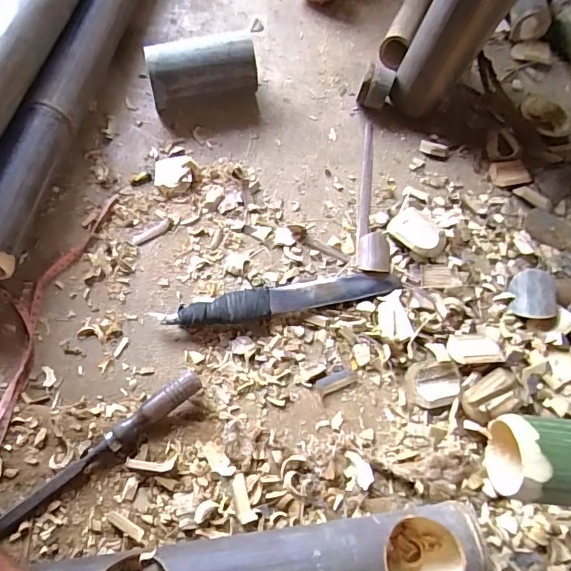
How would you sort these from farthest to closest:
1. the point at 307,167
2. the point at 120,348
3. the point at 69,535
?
the point at 307,167
the point at 120,348
the point at 69,535

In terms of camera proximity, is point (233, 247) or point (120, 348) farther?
point (233, 247)

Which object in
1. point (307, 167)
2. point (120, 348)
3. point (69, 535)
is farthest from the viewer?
point (307, 167)

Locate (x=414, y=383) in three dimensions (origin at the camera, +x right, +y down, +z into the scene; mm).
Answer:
(139, 107, 503)

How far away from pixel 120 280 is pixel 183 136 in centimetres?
22.7

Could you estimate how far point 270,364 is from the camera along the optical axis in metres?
0.51

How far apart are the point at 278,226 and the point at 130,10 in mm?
392

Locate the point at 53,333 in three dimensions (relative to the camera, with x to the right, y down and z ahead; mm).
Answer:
(-263, 55, 502)

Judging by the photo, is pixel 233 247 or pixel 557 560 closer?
pixel 557 560

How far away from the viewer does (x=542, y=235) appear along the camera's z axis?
59.3 cm

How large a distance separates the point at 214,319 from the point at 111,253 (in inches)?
6.07

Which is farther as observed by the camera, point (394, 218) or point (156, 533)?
point (394, 218)

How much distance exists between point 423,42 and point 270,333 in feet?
1.35

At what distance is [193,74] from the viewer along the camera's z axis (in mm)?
599

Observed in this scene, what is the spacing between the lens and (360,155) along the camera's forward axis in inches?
24.94

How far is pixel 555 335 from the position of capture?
1.718 ft

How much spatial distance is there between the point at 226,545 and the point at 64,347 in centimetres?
27.4

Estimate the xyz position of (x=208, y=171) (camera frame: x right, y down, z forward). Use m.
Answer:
(-0.102, -0.148, 0.605)

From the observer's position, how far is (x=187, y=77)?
0.60 meters

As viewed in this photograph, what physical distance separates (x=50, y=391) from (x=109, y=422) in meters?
0.08

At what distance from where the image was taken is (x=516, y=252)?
57.9cm

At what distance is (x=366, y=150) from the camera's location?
640 mm

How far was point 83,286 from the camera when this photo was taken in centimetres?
52.7
